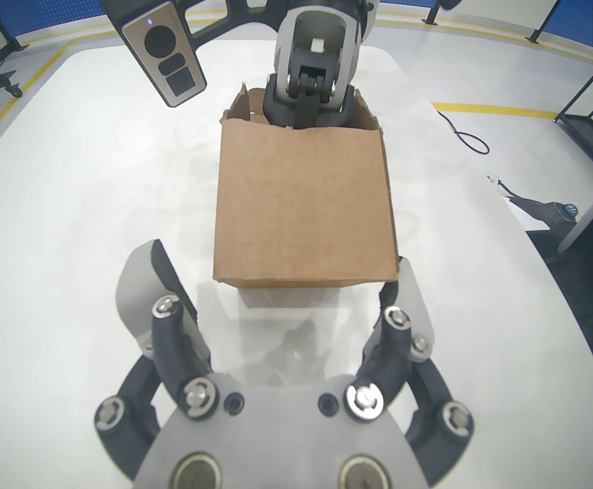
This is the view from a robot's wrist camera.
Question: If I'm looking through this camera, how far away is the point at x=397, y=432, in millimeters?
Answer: 52 mm

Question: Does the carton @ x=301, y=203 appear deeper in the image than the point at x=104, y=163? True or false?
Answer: False

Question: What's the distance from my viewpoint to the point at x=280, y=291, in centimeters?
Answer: 17.0 cm

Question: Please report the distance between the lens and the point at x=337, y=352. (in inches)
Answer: 5.9 in

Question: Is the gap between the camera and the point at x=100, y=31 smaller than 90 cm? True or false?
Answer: False

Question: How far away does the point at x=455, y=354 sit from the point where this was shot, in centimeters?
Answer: 15.2 cm

